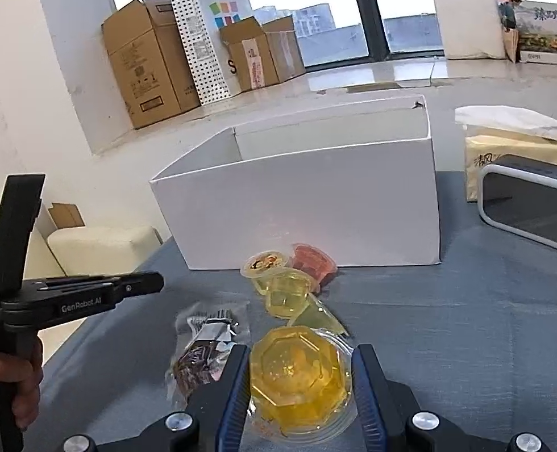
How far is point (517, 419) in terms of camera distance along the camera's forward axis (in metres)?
0.147

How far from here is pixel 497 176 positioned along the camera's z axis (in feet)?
0.955

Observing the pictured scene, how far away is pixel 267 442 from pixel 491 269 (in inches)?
9.20

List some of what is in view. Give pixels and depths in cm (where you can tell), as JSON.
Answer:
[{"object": "open white box", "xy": [305, 208], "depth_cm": 31.0}, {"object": "clock", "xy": [540, 210], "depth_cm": 26.0}, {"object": "worktop", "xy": [503, 327], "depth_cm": 21.0}, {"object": "crinkly clear packet", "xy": [206, 340]}]

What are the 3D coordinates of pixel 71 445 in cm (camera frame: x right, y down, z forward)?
(-4.9, 4.8, 5.7)

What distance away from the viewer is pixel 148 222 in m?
0.963

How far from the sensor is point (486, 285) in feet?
0.826

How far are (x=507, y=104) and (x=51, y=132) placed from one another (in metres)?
1.227

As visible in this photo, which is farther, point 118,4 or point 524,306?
point 118,4

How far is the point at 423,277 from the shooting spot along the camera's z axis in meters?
0.285

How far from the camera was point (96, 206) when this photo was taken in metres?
1.050

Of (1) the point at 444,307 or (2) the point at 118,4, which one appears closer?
(1) the point at 444,307

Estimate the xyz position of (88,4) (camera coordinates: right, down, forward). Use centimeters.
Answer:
(-60.8, -72.6, 83.0)

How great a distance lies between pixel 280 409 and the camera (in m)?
0.108

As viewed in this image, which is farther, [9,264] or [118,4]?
[118,4]

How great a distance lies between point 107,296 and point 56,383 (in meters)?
0.181

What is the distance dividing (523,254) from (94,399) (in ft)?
1.376

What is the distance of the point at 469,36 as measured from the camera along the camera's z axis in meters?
0.675
